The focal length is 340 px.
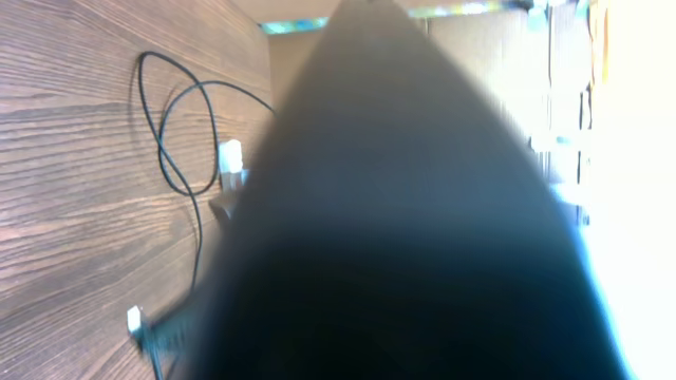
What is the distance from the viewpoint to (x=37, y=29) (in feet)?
1.053

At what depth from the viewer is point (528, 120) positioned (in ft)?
2.995

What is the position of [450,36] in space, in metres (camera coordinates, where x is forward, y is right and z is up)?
(0.913, 0.298, 0.413)

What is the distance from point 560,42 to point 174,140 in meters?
0.946

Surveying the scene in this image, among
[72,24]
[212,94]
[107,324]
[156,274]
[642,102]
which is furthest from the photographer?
[642,102]

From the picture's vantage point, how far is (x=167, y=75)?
510 millimetres

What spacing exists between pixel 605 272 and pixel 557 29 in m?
0.679

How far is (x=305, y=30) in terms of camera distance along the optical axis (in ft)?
3.180

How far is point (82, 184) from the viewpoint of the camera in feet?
1.184

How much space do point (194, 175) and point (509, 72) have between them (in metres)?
0.820

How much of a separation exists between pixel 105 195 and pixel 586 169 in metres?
1.068

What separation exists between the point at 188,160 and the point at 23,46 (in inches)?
10.40

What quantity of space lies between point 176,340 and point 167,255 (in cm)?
27.8

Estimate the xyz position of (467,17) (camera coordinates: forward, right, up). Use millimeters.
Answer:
(903, 340, 460)

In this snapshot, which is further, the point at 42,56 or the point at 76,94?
the point at 76,94

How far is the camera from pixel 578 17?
0.865m

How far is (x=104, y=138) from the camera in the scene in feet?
1.283

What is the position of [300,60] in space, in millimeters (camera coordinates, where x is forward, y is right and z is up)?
(990, -112, 376)

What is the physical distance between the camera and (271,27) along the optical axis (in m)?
0.943

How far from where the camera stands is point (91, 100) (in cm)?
37.6

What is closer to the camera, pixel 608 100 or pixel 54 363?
pixel 54 363

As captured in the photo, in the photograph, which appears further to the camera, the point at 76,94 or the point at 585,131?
the point at 585,131

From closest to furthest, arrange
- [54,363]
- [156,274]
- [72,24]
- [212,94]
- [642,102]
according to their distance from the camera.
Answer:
[54,363]
[72,24]
[156,274]
[212,94]
[642,102]
